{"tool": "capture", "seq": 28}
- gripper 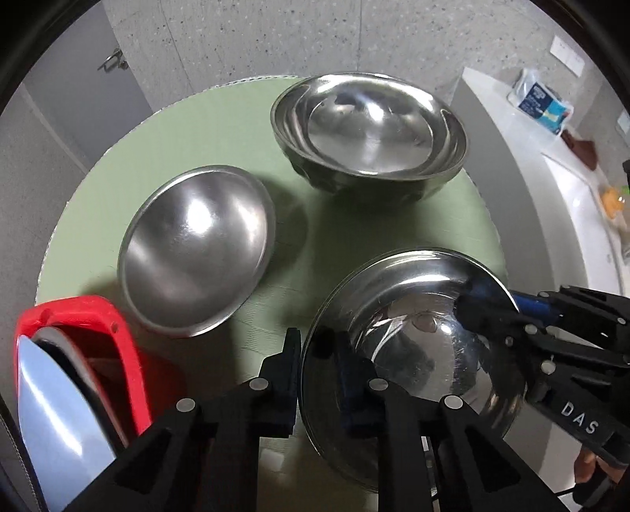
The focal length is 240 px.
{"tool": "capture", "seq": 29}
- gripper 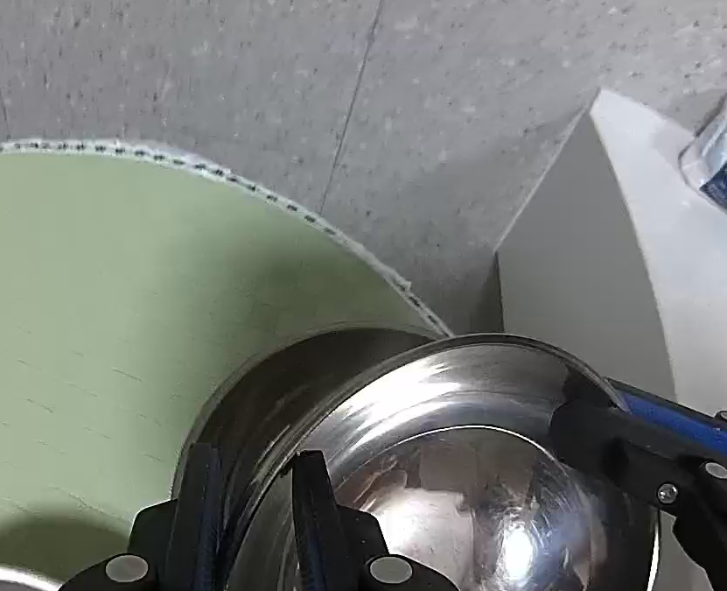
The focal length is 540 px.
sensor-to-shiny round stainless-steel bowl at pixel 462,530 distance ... 0.152 m
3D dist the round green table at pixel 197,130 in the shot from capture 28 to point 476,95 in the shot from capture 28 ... 0.811 m
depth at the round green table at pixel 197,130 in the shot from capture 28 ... 0.282 m
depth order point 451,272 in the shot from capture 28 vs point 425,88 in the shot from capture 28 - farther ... point 425,88 in the shot from capture 28
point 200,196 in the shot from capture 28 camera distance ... 0.173 m
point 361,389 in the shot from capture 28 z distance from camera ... 0.079 m
